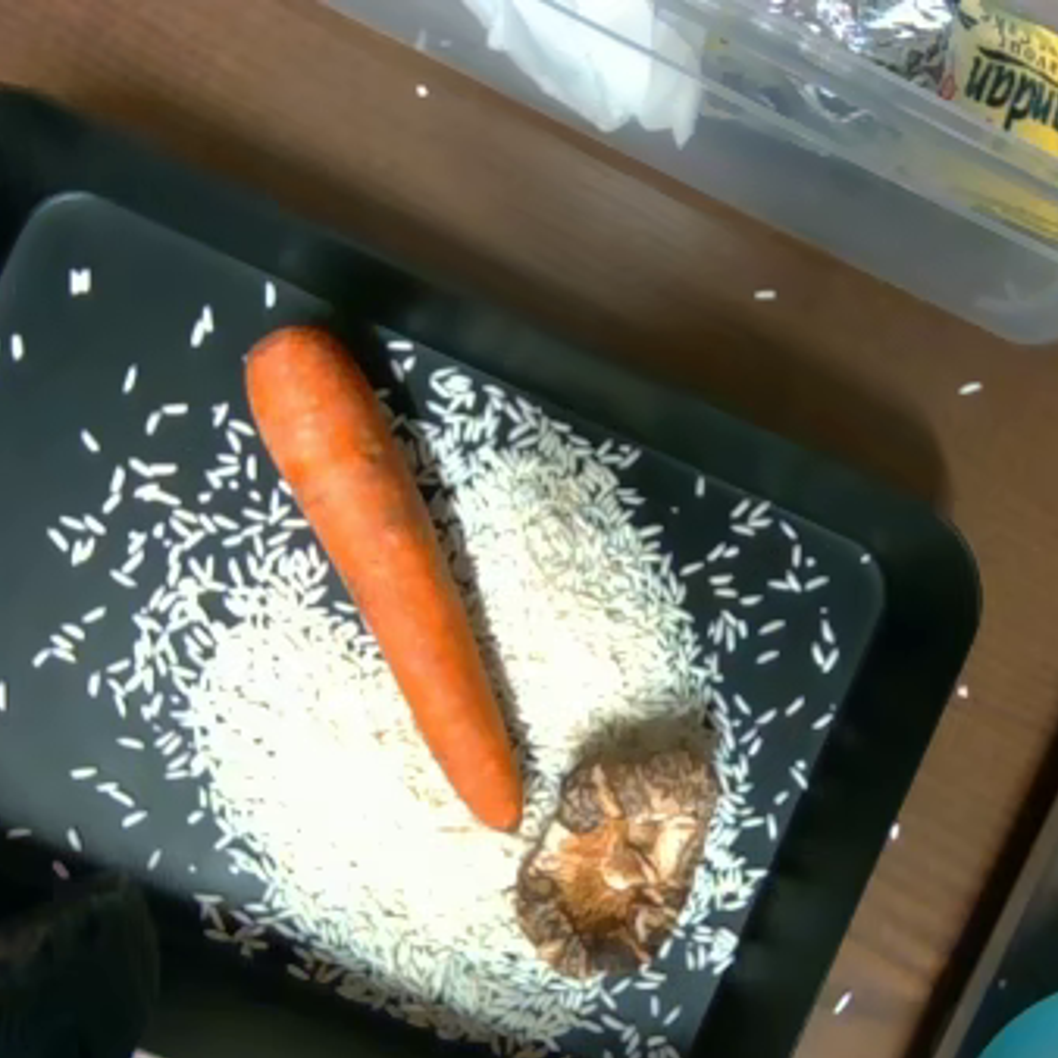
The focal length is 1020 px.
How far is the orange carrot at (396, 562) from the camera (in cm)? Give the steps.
Physical span: about 12.8 cm
Edges: (273, 333), (521, 793)
Span in the image = sqrt((521 - 273)^2 + (793 - 333)^2) = 523 px
Distance = focal length * physical span / span in the image = 1020 * 12.8 / 523 = 25.0 cm
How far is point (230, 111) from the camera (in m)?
0.268
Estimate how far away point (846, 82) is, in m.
0.184
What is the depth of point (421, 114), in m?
0.273
